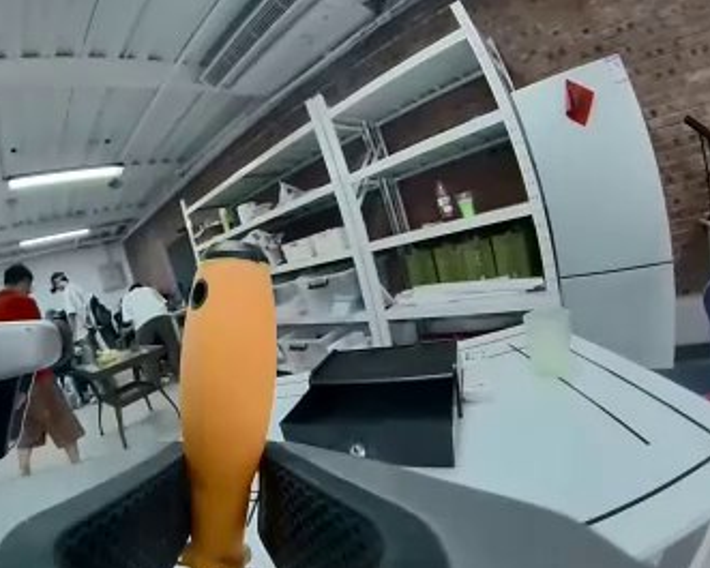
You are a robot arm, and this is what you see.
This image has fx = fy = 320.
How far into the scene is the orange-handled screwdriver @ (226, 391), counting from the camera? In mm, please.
85 millimetres from the camera.
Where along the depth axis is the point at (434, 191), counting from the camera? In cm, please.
Roughly 236.8 centimetres.
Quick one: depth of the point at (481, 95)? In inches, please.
Somewhere near 79.2 inches.
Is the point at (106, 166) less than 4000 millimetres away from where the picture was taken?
Yep.
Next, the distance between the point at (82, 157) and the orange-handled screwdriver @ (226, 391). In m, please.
About 4.196 metres, straight-line.
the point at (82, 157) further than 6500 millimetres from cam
Nope.
